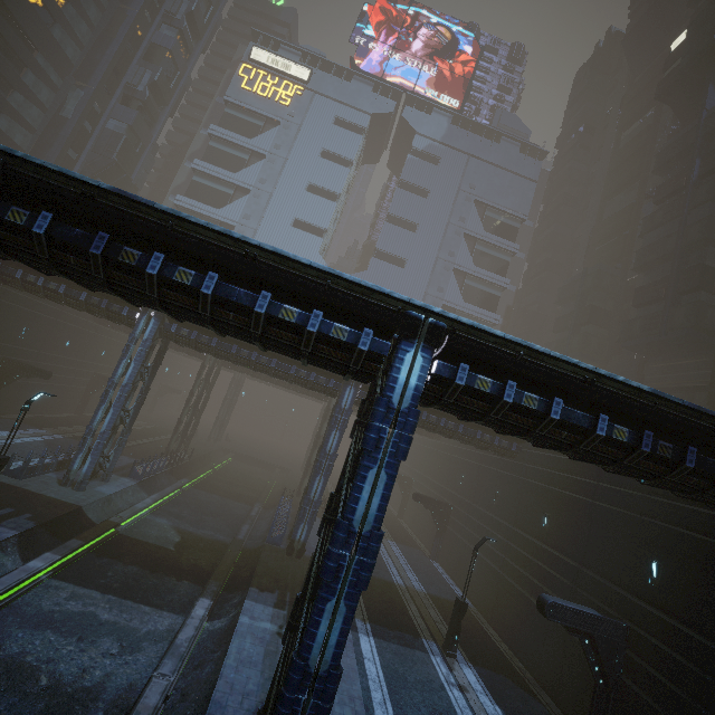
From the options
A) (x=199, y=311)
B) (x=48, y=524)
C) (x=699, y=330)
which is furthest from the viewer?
(x=699, y=330)

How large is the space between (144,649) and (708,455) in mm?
19441

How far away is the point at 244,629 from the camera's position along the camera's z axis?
45.9 feet

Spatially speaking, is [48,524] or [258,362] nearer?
[48,524]

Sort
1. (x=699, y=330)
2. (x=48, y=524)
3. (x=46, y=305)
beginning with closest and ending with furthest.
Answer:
(x=48, y=524) → (x=699, y=330) → (x=46, y=305)

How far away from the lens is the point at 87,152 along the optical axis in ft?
144

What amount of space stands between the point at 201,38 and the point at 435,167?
39.2 meters

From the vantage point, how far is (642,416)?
9461 millimetres

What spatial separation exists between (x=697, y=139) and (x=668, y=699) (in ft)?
148

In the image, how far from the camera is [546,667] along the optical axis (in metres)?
17.3

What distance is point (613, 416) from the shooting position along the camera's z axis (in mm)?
9688

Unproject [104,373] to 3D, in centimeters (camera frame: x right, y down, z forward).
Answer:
(-3015, 193, 4259)

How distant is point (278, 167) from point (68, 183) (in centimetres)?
4984

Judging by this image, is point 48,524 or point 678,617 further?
point 48,524

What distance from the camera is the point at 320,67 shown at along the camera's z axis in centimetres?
5700

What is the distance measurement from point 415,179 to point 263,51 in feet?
97.6

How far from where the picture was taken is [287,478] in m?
43.8

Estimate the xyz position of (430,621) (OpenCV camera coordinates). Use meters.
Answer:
(4.05, 14.62, 19.78)

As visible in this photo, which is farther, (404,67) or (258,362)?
(404,67)

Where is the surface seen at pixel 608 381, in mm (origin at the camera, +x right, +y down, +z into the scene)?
(6736, 645, 9602)

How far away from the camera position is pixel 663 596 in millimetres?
13555

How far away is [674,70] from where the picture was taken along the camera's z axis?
126 ft

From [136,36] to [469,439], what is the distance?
62535 mm
